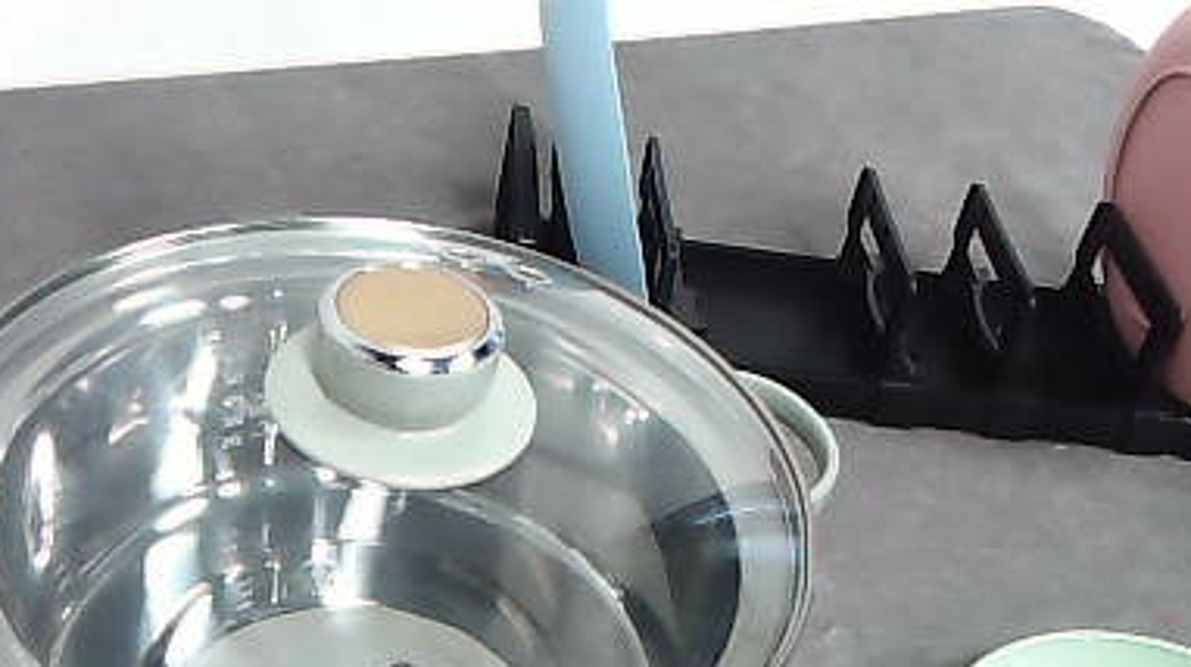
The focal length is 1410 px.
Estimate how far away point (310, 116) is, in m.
0.807
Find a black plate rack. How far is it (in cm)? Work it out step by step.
Position in the image: (971, 347)
Edge pixels: (972, 430), (1002, 223)
Size in the image = sqrt((1002 - 972)**2 + (430 - 223)**2) = 209 px
Actual size ~ 10.9 cm
Distance from the camera = focal length * actual size / size in the image = 1410 * 10.9 / 209 = 73.5 cm
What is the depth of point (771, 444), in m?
0.437
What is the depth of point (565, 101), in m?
0.567
